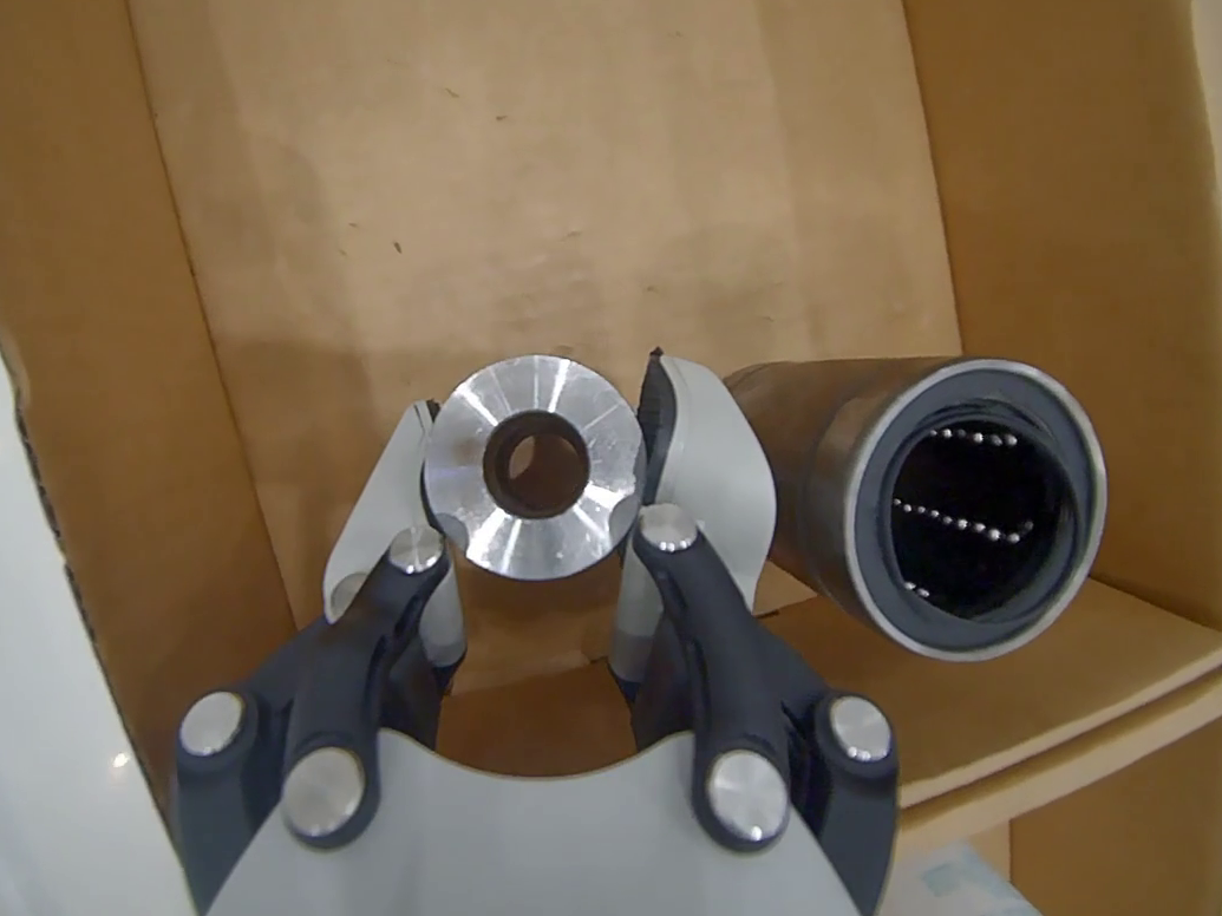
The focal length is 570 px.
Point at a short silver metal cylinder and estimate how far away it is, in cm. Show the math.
Position in the image: (940, 494)
Edges: (777, 513), (1105, 504)
Apparent size = √((1105 − 777)² + (513 − 504)²) = 328 px
Actual size ≈ 5.7 cm
Distance = focal length × actual size ÷ apparent size = 570 × 5.7 ÷ 328 = 9.9 cm
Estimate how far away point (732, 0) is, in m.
0.148
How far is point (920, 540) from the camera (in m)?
0.106
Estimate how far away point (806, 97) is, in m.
0.152
